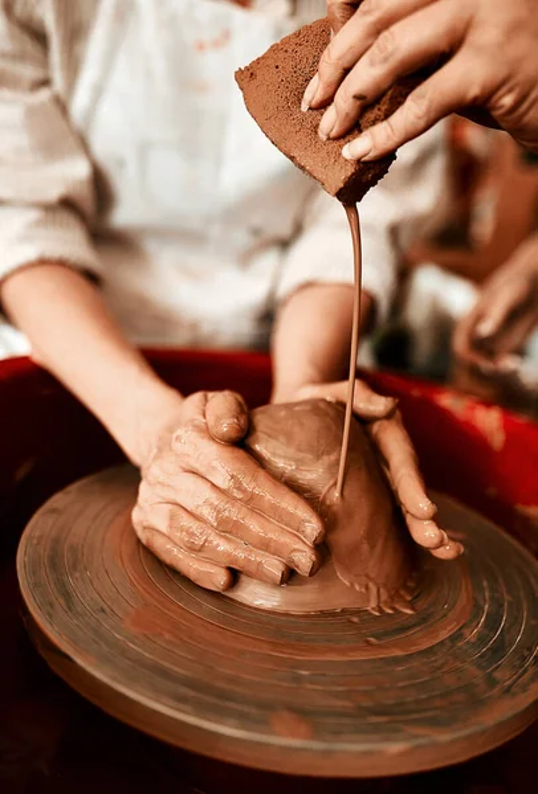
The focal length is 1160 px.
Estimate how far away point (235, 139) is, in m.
1.25
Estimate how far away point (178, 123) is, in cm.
123.5
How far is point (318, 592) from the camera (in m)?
0.85
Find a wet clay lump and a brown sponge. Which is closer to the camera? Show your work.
Wet clay lump: pixel (346, 516), depth ~ 85.1 cm
Brown sponge: pixel (301, 127), depth ~ 75.8 cm
Compare the depths: 75.8 < 85.1
Closer to the camera: brown sponge
